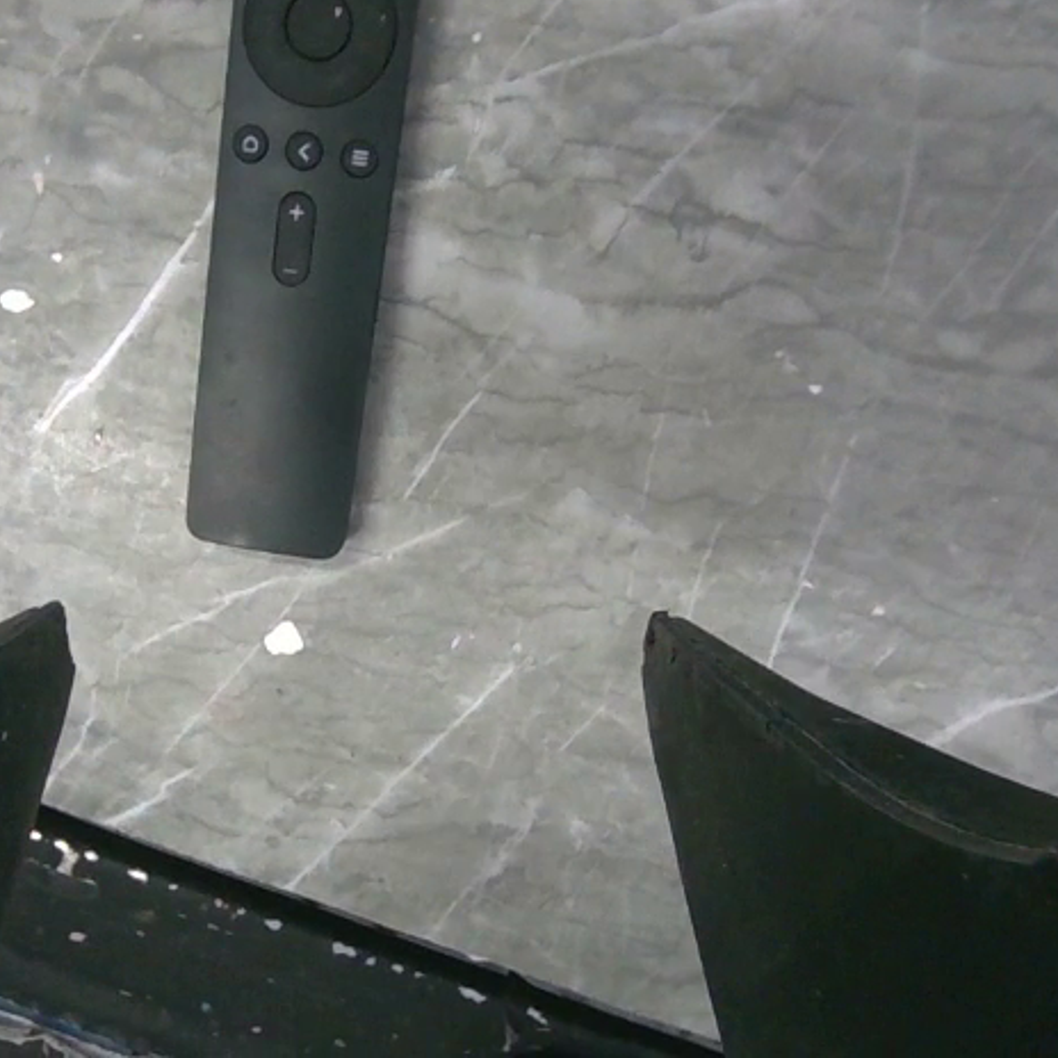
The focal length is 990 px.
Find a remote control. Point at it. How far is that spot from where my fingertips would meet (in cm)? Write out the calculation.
Where the fingertips would meet: pixel (351, 630), depth ≈ 14.9 cm
Remote control: pixel (320, 14), depth ≈ 20.4 cm
Forward = object depth − fingertip depth = 20.4 − 14.9 = 5.5 cm
Right of the fingertips ≈ -0.9 cm
Down from the fingertips ≈ -12.1 cm
Distance = √(forward² + right² + down²) = √(5.5² + (-0.9)² + (-12.1)²) = 13.3 cm
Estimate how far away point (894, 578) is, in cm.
23.3
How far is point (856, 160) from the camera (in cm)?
21.1
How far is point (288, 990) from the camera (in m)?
0.282
